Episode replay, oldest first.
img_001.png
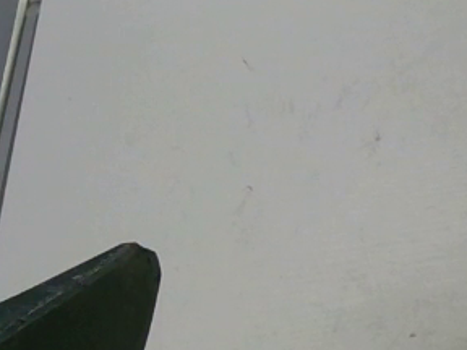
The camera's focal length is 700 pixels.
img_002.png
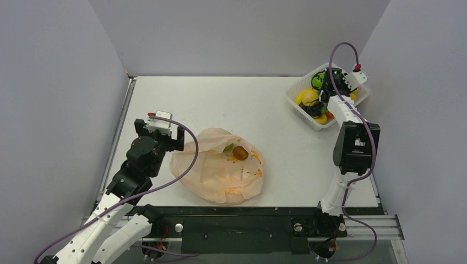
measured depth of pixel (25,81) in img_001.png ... 655 mm
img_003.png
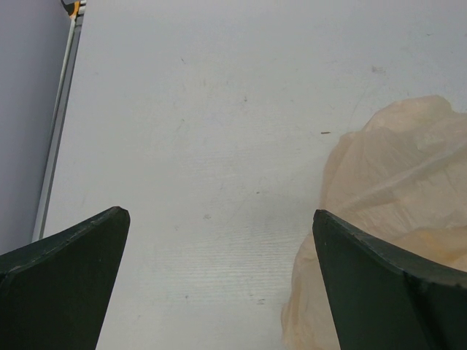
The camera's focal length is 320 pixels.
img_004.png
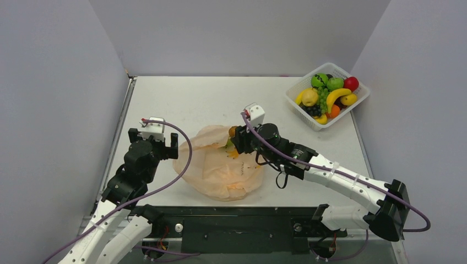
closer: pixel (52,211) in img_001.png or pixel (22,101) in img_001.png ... pixel (52,211) in img_001.png
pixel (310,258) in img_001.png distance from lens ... 458 mm
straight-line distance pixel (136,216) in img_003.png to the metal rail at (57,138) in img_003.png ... 226 mm
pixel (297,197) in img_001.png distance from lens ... 486 mm
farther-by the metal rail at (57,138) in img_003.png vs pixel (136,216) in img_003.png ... 103 mm
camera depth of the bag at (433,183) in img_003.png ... 194 mm
